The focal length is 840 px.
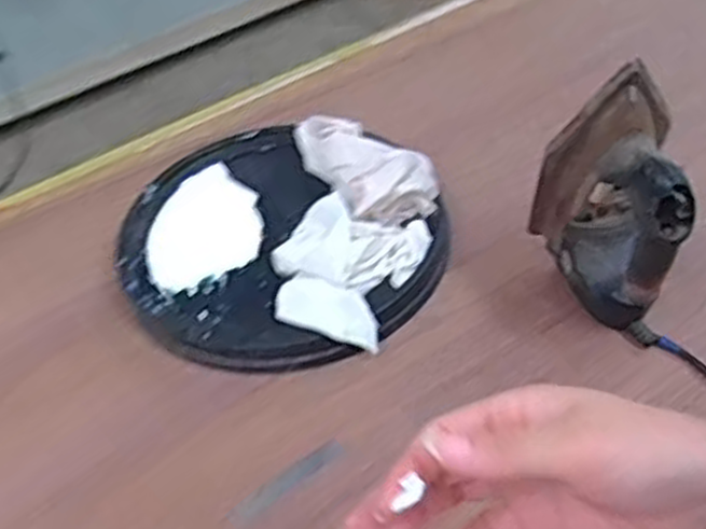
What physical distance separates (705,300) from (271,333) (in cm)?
42.2

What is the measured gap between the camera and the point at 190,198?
3.057 ft

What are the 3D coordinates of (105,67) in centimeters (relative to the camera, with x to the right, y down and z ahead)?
(-67.7, -55.2, 259.7)

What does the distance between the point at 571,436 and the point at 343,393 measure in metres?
0.48

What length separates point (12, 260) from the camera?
94.4 centimetres

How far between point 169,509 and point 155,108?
2155 mm

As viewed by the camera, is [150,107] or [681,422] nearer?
[681,422]

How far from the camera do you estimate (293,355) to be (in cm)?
78.6

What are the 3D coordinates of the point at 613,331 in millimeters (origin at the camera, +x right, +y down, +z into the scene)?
(248, 64, 769)

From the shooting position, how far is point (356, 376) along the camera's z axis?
0.79m

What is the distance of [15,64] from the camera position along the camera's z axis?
2.46 meters

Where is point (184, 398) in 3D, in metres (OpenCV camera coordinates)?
(-0.149, 0.125, 0.812)

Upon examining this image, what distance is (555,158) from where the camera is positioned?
72.6 centimetres

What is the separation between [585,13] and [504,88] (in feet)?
1.28

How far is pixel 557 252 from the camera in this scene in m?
0.80

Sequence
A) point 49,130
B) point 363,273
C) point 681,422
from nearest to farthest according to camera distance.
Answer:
1. point 681,422
2. point 363,273
3. point 49,130

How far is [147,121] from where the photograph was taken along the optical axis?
2.75m

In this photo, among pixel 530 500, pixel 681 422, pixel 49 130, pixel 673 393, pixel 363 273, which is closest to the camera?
pixel 681 422

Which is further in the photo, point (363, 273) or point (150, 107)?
point (150, 107)

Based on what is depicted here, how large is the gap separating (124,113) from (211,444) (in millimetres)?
2076

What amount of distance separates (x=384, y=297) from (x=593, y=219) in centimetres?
21.1

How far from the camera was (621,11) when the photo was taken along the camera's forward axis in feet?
4.17

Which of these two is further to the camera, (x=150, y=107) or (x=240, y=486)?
(x=150, y=107)
